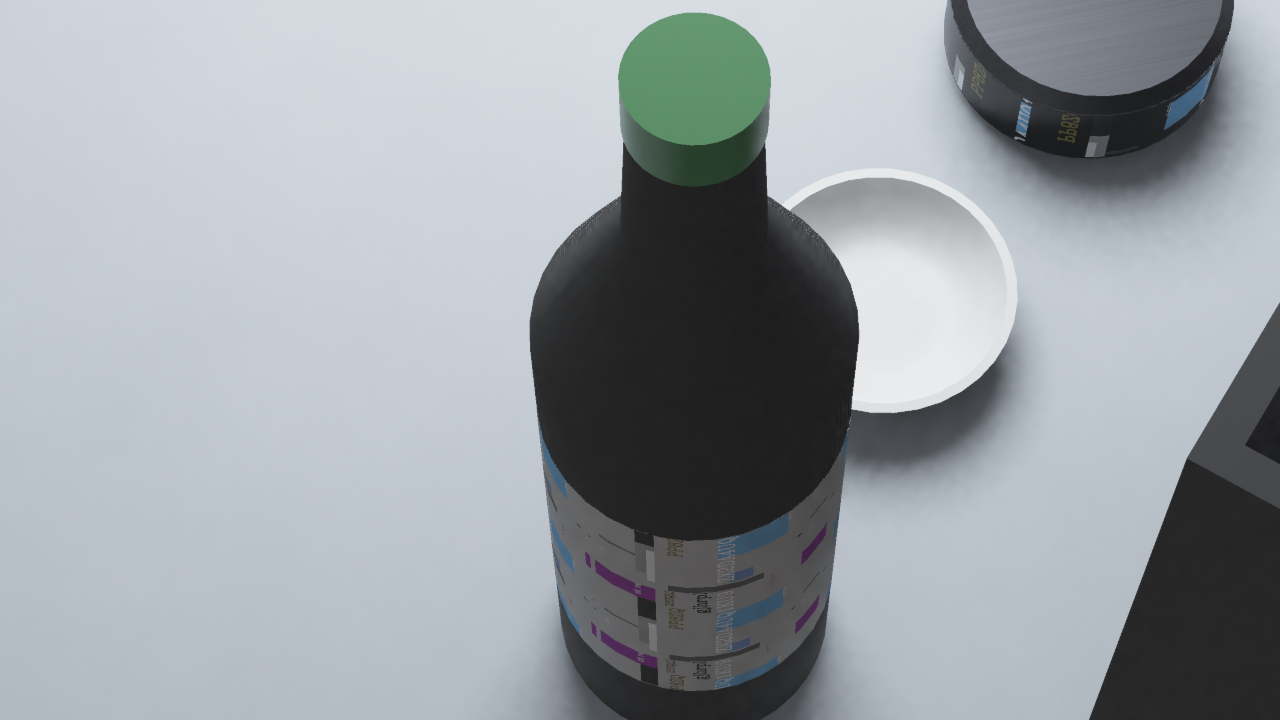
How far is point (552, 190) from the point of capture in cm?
93.4

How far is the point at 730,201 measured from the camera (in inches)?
24.54

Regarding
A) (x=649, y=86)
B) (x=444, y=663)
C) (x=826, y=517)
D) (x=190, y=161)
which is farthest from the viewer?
(x=190, y=161)

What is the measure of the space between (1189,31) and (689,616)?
262mm

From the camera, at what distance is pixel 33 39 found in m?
0.959

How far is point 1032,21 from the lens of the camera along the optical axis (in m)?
0.915

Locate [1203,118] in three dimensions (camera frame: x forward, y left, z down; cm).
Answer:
(94.1, -17.2, -7.4)

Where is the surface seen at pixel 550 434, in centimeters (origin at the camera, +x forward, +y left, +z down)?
(71.9, 2.1, 1.7)

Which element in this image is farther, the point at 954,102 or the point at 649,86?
the point at 954,102

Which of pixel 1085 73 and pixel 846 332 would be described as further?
pixel 1085 73

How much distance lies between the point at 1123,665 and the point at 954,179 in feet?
0.687

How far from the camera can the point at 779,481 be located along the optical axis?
0.705 metres

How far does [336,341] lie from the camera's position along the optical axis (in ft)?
2.997

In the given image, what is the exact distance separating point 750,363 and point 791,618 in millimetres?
146

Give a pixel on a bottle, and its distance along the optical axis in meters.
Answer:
(694, 399), 0.675 meters

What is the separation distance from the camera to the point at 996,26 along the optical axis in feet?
3.001

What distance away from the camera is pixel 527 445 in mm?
898

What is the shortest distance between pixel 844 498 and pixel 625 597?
0.445ft
